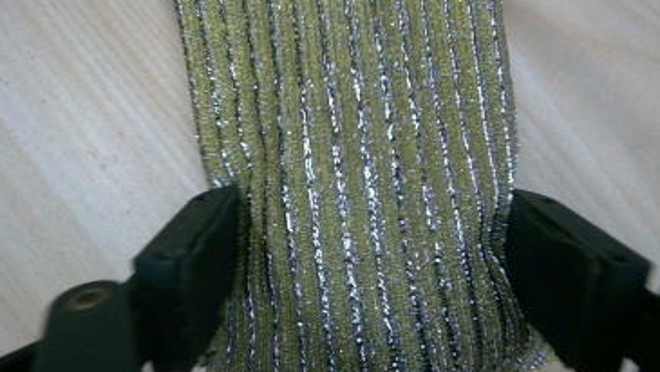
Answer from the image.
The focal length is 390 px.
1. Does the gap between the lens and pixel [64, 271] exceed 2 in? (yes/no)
Yes.
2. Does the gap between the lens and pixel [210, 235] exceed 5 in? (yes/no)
No.
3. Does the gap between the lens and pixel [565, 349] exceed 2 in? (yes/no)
Yes.
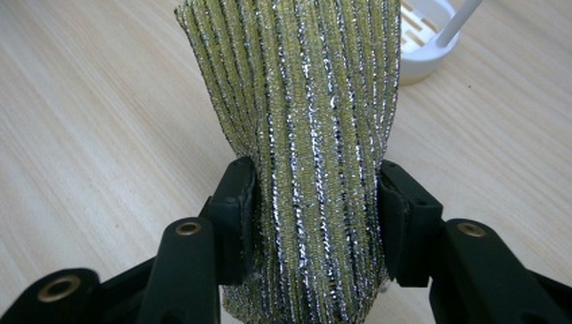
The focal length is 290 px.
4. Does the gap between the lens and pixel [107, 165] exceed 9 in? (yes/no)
No.
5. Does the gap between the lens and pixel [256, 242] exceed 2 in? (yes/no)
Yes.
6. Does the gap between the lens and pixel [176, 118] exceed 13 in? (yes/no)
No.
